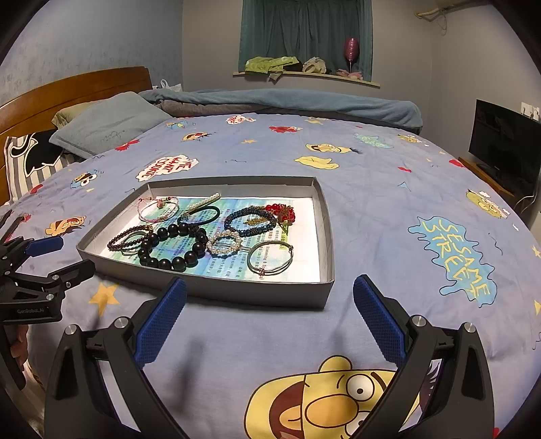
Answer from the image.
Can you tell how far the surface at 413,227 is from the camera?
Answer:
The camera is separated from the surface at 413,227 by 0.239 meters.
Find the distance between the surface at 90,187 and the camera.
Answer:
The camera sees the surface at 90,187 at a depth of 0.395 meters.
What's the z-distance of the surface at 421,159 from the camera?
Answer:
The surface at 421,159 has a depth from the camera of 0.503 meters.
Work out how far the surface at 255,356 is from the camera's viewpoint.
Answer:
The depth at the surface at 255,356 is 0.127 meters.
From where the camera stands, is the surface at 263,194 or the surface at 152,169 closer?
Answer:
Of the two, the surface at 263,194 and the surface at 152,169, the one nearest the camera is the surface at 263,194.
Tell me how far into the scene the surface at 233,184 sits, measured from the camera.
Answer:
The z-distance from the camera to the surface at 233,184 is 0.311 meters.
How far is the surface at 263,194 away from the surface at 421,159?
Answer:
Measured in 3D, the distance from the surface at 263,194 to the surface at 421,159 is 0.548 meters.
